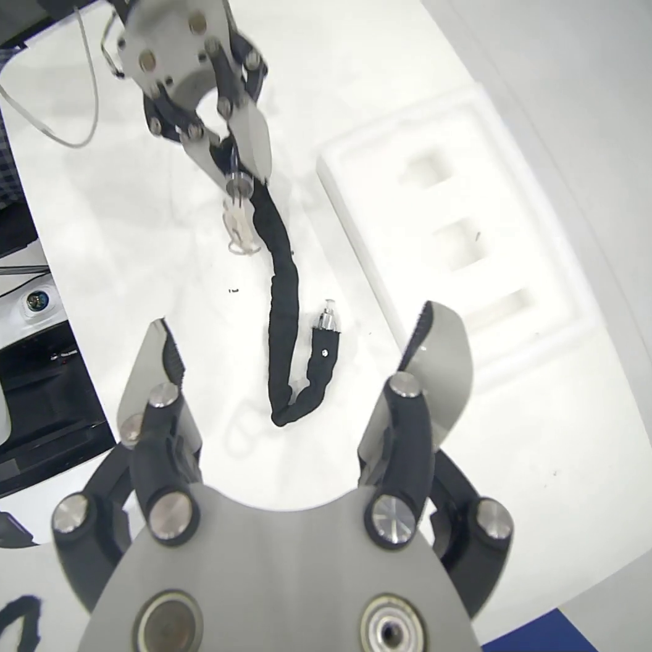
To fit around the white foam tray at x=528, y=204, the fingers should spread 0.227 meters.
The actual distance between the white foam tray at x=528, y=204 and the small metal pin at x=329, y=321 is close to 0.265 meters.
